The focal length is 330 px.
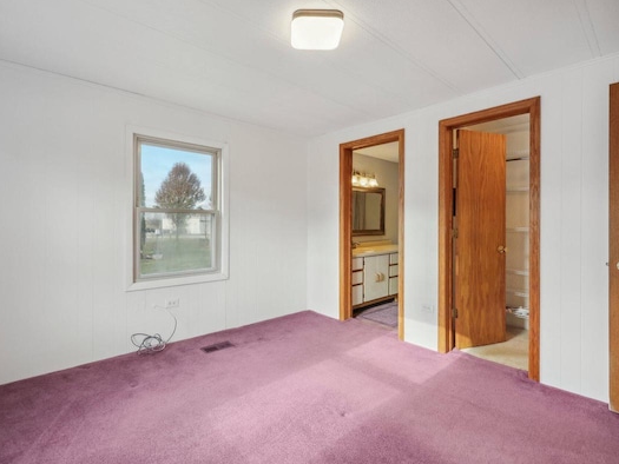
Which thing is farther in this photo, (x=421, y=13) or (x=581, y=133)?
(x=581, y=133)

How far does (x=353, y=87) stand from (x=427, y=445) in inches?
103

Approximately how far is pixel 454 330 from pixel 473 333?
23 cm

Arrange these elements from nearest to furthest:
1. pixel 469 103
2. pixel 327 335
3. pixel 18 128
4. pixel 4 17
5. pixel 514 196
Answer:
pixel 4 17, pixel 18 128, pixel 469 103, pixel 327 335, pixel 514 196

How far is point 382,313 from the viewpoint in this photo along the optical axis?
14.8ft

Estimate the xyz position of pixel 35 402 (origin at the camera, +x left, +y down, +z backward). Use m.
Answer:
(1.84, 1.14, -2.11)

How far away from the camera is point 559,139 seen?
2565 mm

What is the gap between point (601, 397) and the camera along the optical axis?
7.92 ft

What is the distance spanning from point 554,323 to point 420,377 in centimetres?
107

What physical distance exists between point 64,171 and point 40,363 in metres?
1.53

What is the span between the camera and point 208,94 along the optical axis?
2.91m

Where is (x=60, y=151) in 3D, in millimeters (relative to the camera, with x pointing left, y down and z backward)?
(2016, -654, -2506)

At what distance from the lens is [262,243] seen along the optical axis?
4023 millimetres

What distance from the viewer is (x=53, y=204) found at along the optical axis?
8.15 feet

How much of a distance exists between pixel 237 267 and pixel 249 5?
267 centimetres

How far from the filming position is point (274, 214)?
414 cm

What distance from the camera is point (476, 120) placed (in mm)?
3027

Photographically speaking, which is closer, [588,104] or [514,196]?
[588,104]

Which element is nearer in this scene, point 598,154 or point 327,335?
point 598,154

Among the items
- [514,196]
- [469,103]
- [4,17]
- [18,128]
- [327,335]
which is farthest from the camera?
[514,196]

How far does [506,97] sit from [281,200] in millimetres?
2546

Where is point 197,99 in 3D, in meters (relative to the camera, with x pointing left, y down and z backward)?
(1.07, -1.26, -3.03)

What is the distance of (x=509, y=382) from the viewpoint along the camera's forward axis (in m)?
2.66
